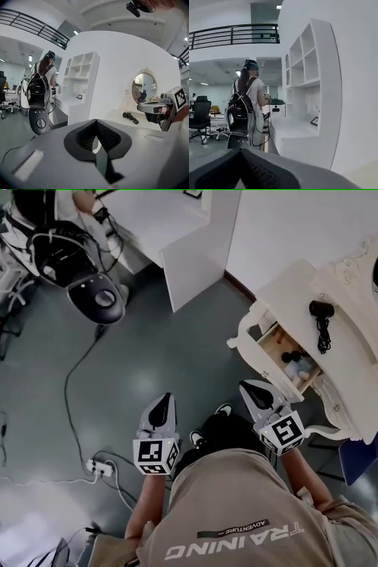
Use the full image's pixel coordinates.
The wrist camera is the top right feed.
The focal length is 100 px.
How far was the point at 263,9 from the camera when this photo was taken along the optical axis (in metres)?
3.529

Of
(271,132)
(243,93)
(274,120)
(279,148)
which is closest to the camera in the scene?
(279,148)

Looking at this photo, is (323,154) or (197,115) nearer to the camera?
(323,154)

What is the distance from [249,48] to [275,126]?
8.279ft

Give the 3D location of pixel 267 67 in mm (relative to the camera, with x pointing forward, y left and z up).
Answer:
(3857, 572, 1027)

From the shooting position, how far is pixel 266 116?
48.86 inches

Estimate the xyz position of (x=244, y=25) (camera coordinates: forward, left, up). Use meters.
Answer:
(2.855, 1.087, 2.313)

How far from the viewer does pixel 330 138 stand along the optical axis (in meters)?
0.965

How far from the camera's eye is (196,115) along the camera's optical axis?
5.782 feet

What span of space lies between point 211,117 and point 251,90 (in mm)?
1914

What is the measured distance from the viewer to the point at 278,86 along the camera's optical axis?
6.197 meters

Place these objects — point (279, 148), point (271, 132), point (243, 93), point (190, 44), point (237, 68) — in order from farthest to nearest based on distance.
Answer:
point (237, 68), point (190, 44), point (271, 132), point (243, 93), point (279, 148)

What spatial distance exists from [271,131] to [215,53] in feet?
9.099

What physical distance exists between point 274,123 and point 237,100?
604mm

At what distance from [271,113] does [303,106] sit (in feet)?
2.561

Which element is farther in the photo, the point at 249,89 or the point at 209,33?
the point at 209,33

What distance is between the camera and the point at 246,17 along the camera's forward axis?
2904 mm

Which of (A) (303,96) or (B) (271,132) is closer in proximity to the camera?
(B) (271,132)

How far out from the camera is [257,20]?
11.396ft

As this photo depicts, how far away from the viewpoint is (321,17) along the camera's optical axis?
3.738 feet

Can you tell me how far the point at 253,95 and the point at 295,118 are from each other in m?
0.797

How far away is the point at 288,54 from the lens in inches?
65.19

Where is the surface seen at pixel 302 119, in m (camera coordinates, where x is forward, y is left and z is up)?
(1.562, -0.286, -0.359)
